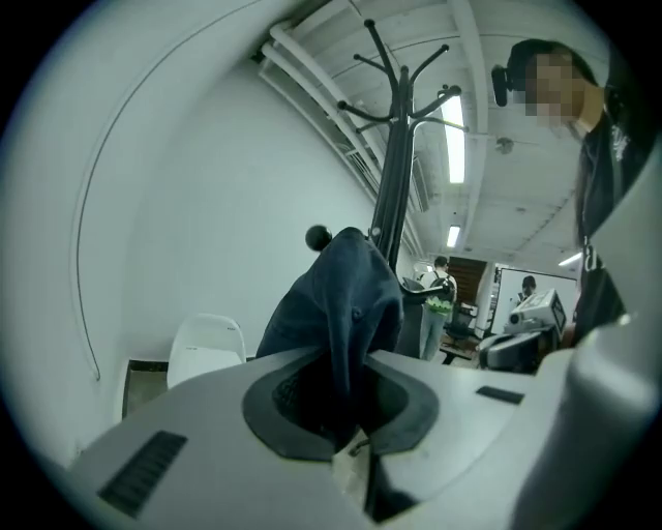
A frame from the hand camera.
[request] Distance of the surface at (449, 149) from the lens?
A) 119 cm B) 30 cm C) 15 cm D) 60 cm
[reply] A
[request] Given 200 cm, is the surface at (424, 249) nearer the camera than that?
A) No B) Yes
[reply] A
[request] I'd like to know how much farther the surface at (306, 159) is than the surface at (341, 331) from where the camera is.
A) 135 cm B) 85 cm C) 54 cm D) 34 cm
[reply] A
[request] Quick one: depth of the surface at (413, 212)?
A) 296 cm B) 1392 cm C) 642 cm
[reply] A
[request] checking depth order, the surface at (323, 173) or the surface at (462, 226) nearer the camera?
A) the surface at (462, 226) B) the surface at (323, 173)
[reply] B
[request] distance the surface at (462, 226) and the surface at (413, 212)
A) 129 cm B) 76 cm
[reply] A
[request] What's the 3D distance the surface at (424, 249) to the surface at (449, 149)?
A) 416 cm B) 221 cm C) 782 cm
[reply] A
